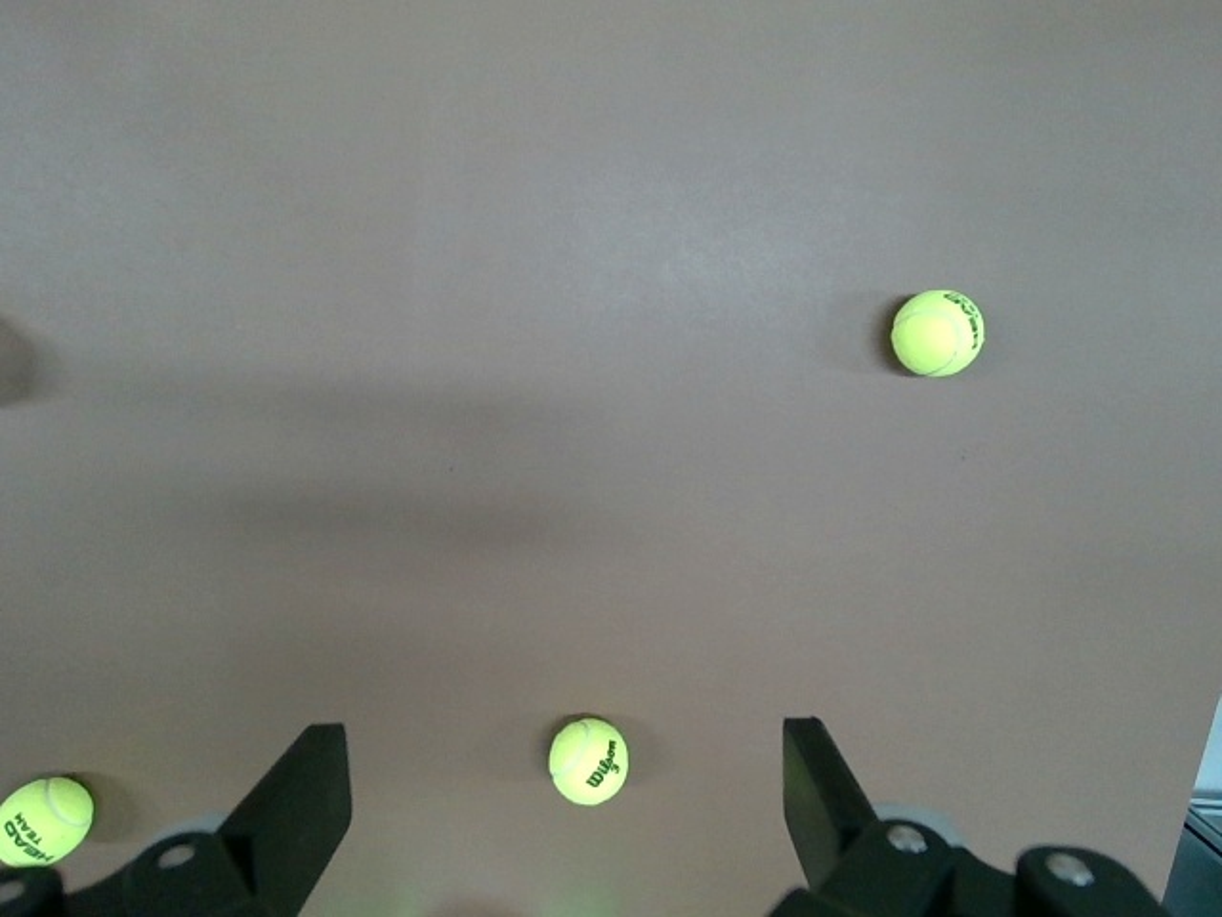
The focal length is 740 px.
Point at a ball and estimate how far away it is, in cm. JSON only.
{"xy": [940, 323], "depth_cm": 55.3}
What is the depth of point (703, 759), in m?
0.677
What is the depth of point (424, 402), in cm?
59.9
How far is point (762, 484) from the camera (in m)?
0.628
